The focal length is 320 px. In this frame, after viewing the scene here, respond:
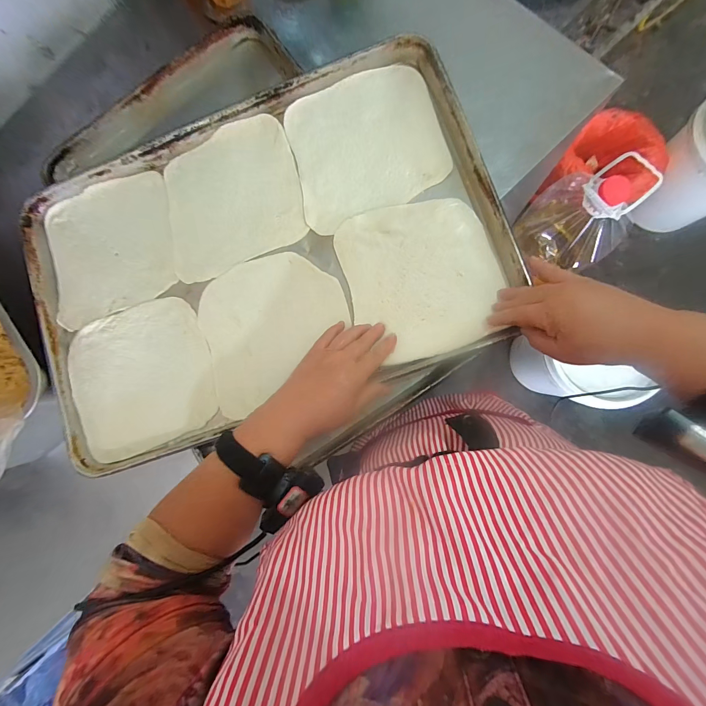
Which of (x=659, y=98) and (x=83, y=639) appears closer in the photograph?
(x=83, y=639)

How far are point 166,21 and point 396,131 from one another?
1.971ft

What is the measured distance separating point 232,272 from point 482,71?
0.537m

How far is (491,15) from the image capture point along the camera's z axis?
1.764ft

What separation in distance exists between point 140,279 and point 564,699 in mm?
545

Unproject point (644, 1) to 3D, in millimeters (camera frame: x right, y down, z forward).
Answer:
(911, -1099, 1012)

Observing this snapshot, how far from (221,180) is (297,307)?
0.215m

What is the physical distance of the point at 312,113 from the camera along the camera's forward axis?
43.2 centimetres

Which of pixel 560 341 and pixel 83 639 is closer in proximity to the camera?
pixel 83 639

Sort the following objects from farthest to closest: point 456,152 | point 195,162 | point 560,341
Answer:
1. point 195,162
2. point 456,152
3. point 560,341

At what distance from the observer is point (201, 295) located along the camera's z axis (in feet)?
1.425

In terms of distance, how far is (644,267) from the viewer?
1302 mm

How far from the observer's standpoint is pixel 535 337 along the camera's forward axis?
0.326m

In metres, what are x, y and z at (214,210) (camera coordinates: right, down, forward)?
(-0.190, -0.195, 0.443)

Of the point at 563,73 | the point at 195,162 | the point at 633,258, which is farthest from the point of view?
the point at 633,258

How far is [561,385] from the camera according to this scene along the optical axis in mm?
869

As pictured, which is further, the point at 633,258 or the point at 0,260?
the point at 633,258

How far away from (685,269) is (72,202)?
1906 mm

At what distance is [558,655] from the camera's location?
13.3 cm

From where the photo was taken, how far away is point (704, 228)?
3.919 ft

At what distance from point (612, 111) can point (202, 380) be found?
142.2 cm

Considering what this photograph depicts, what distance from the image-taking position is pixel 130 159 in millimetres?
447

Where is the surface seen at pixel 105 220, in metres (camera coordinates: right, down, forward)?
(-0.354, -0.189, 0.462)
